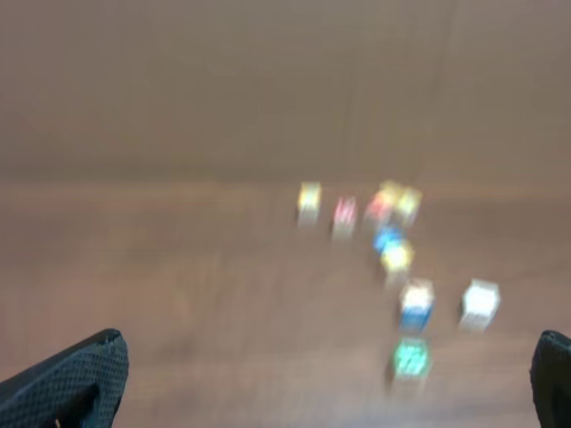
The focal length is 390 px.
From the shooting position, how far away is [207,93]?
2.052 ft

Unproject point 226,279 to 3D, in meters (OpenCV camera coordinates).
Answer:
(-0.072, 0.082, 0.490)

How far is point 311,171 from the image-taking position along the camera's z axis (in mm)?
708

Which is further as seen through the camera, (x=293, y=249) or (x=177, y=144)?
(x=177, y=144)

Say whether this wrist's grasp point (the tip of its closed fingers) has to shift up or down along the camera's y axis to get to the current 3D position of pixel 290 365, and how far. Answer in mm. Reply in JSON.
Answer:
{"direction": "down", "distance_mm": 118}

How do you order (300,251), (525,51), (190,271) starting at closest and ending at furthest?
1. (190,271)
2. (300,251)
3. (525,51)

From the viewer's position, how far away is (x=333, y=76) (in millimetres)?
615

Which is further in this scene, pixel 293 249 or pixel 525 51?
pixel 525 51

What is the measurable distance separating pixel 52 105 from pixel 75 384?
2.177 feet

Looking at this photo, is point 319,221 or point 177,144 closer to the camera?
point 319,221

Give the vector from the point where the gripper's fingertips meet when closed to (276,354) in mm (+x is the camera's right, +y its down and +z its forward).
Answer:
(-17, 110, 303)

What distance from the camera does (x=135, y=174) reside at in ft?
2.296

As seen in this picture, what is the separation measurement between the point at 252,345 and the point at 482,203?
1.592 ft

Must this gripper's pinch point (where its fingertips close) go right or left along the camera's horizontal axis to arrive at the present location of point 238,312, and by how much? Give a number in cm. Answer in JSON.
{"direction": "left", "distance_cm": 6.1}

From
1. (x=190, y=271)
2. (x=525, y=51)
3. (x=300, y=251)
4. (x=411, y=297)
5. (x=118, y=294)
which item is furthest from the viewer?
(x=525, y=51)

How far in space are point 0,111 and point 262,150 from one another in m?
0.401

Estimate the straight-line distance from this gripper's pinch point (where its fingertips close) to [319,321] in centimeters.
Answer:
35.1

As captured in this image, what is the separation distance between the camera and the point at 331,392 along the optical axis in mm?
361

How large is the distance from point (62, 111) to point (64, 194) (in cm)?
13.1

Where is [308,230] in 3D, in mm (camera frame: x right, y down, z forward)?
(36, 24, 584)

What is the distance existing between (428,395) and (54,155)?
0.667 m

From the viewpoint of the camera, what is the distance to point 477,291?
0.431 meters

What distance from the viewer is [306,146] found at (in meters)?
0.681

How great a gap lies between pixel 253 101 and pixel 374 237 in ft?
0.954

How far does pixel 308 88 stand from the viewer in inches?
24.61

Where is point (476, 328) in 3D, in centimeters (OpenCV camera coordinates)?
(22.0, 13.2, 42.3)

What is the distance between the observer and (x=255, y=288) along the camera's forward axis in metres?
0.477
